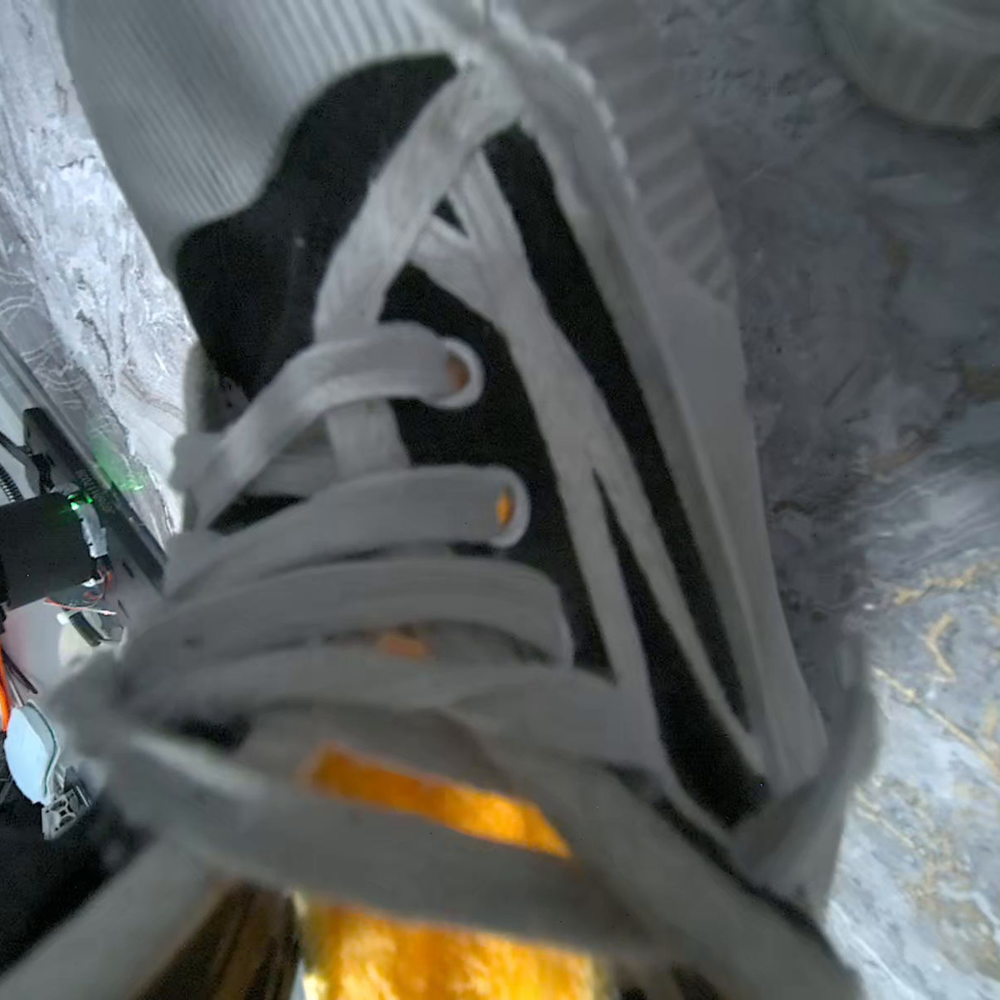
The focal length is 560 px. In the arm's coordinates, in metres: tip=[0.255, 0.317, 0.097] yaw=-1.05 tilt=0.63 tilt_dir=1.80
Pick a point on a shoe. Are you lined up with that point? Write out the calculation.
Shoe: at (341, 164)
Where the gripper would land if it went straight down: (624, 597)
Error right in the picture ≈ -0.012 m
Error up in the picture ≈ 0.092 m
Picture right, in the arm's axes = (cos(yaw), sin(yaw)) = (cos(-1.05), sin(-1.05)) = (0.498, -0.867)
Picture up, in the arm's axes = (-sin(yaw), cos(yaw)) = (0.867, 0.498)
Move = error right * picture right + error up * picture up = -0.012 * (0.498, -0.867) + 0.092 * (0.867, 0.498) = (0.074, 0.056) m
Target = tip + move = (0.255, 0.317) + (0.074, 0.056) = (0.329, 0.373) m
Length of the move = sqrt(0.074^2 + 0.056^2) = 0.093 m
Lined up (within 0.02 m)? 0.093 >= 0.02, so no
